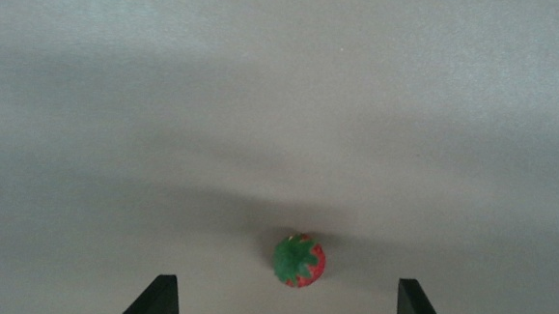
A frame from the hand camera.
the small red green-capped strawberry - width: 3 cm
